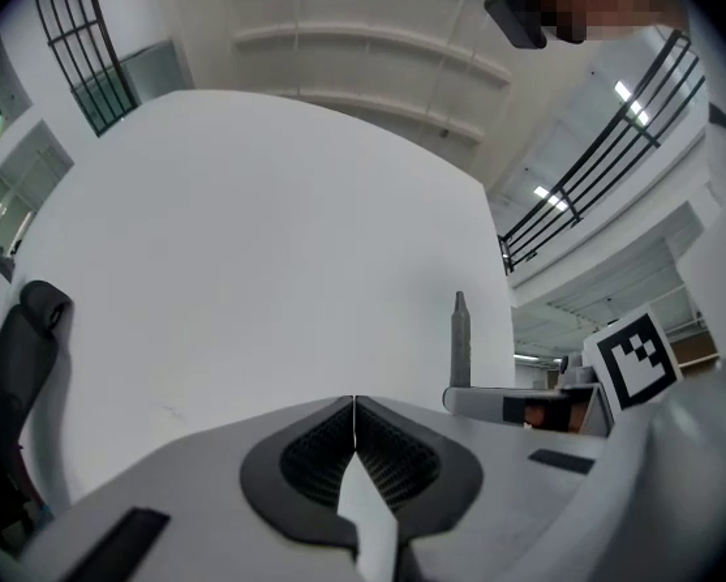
Operator: Which is nearer to the camera, would you say: pixel [363, 306] or pixel [276, 158]?
Robot: pixel [363, 306]
Operator: Report the depth value at pixel [258, 379].
Robot: 33.2 cm
Operator: What's the depth to pixel [445, 199]?
Robot: 63.2 cm
Operator: what's the real distance pixel [479, 307] to pixel [445, 199]
Robot: 39.7 cm
Operator: From the camera, how far is pixel [322, 322]?
Robot: 39.8 cm
